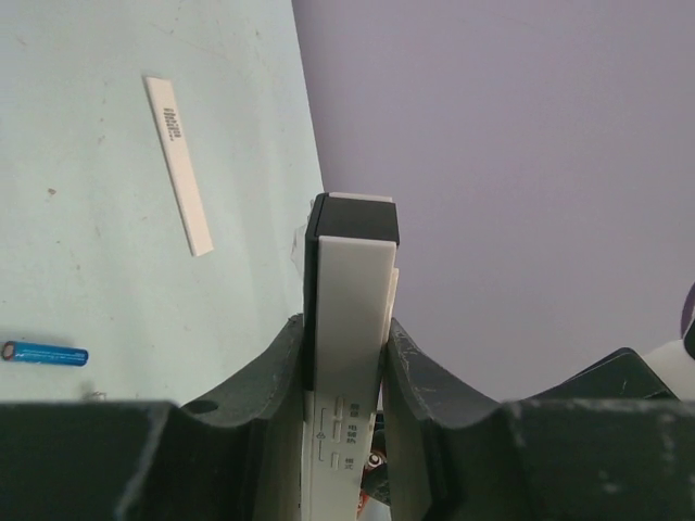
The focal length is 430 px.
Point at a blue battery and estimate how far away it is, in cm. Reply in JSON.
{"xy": [15, 352], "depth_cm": 21.0}
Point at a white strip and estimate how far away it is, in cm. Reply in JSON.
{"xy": [163, 100], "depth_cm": 35.1}
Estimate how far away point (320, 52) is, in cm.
77.2
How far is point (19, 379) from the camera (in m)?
0.22
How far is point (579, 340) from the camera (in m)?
0.74
